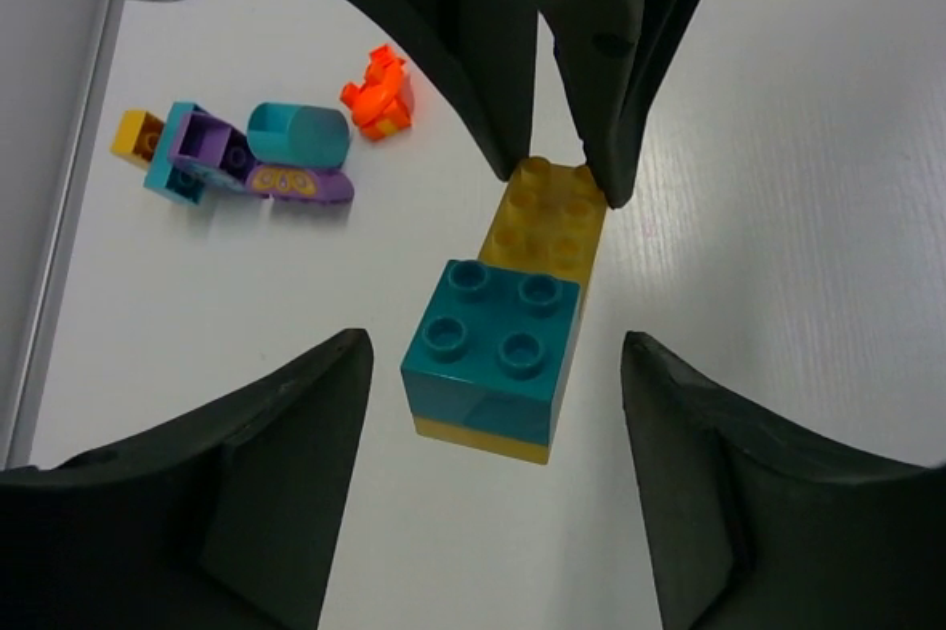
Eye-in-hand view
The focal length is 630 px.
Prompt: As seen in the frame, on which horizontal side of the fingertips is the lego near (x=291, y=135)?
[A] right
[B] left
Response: B

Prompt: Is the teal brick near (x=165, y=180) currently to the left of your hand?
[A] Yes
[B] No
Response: A

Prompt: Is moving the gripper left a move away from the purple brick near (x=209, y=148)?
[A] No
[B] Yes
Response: A

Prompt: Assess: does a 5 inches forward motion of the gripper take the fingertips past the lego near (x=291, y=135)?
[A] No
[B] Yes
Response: A

